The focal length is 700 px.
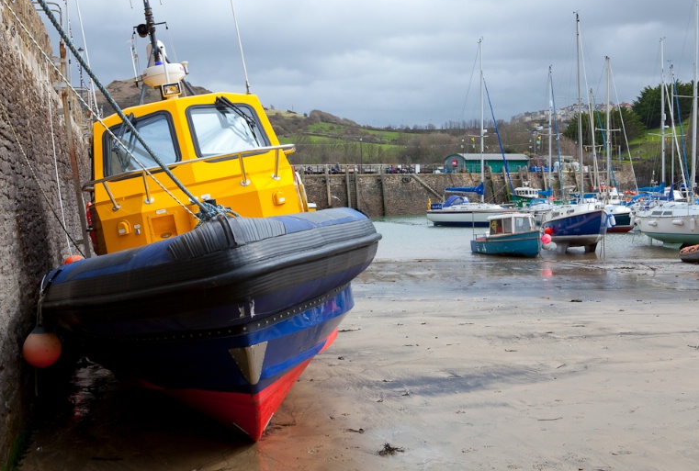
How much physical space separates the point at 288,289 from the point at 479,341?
3744 millimetres

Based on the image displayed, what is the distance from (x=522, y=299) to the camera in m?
11.8

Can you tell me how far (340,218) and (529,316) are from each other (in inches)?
203

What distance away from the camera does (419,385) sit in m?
6.14

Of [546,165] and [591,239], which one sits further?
[546,165]

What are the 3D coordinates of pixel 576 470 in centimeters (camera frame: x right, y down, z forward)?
(138, 144, 427)

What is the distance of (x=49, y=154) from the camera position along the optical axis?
816cm

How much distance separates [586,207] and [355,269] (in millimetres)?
22874

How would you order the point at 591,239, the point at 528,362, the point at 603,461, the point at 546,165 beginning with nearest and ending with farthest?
the point at 603,461, the point at 528,362, the point at 591,239, the point at 546,165

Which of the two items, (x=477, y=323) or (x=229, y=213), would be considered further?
(x=477, y=323)

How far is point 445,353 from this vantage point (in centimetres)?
715

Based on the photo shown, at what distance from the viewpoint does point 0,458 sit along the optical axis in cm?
433

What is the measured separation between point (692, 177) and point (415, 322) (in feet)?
73.0

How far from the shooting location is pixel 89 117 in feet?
48.7

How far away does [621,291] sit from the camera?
1322cm

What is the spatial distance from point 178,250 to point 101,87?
1115mm

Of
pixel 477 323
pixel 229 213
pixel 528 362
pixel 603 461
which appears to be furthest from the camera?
pixel 477 323

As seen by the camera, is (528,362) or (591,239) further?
(591,239)

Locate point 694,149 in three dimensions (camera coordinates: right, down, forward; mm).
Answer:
(14216, -3555, 28729)

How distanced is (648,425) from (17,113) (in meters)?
5.73

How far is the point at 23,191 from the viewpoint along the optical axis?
240 inches

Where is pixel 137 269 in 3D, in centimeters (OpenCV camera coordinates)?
(-135, 22, 445)

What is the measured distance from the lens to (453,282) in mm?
15639
